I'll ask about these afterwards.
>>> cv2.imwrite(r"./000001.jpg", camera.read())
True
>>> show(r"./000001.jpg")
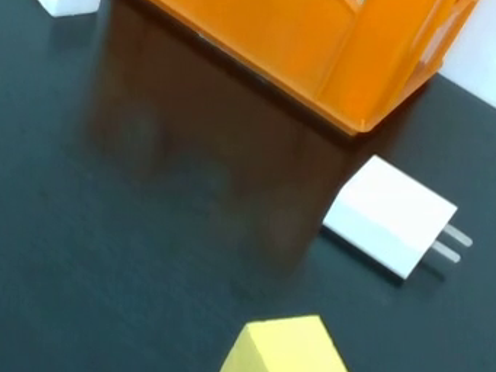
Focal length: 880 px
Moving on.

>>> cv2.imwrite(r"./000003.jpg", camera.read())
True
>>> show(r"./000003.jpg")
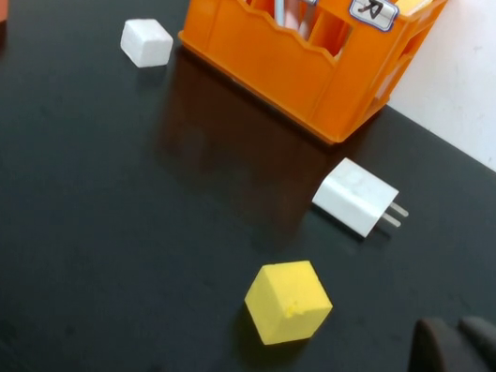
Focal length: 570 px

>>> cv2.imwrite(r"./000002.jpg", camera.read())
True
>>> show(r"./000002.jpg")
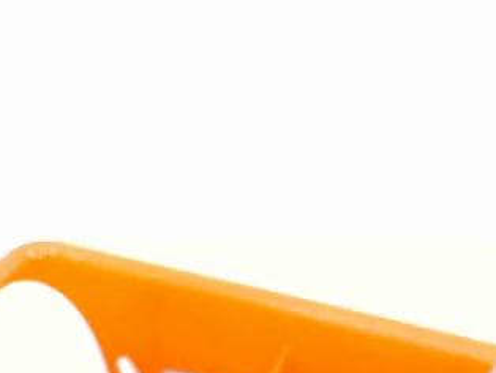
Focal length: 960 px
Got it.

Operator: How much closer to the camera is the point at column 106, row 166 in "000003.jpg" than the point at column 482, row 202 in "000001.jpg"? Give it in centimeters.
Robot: 11.3
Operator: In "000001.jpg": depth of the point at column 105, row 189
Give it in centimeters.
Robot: 42.7
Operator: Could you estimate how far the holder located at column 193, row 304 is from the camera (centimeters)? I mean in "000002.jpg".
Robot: 22.2
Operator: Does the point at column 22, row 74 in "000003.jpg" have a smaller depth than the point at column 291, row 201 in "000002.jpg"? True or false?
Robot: False
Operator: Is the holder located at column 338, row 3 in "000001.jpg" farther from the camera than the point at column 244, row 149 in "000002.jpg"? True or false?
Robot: True
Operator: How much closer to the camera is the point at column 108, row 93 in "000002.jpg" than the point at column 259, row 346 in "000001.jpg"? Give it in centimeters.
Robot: 10.5
